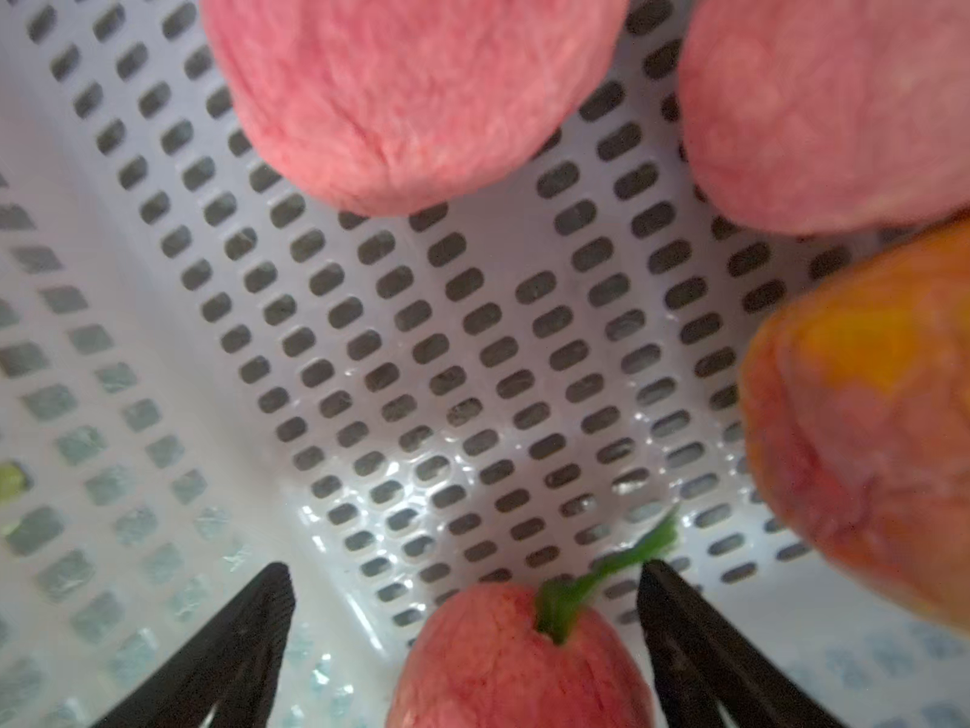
**What's the sideways correction so the jaws line up with the white basket seen at (528, 329)? No need to be exact. Write numbers in words.**
Right by seventeen millimetres.

**In the end effector frame, what up/down move lines me up with the white basket seen at (528, 329)? No need to be exact. Write numbers in words.**
Up by forty-six millimetres.

**Checking: how far is the white basket seen at (528, 329) from my camera right now? No need to be exact. Write numbers in words.**
One hundred seven millimetres.

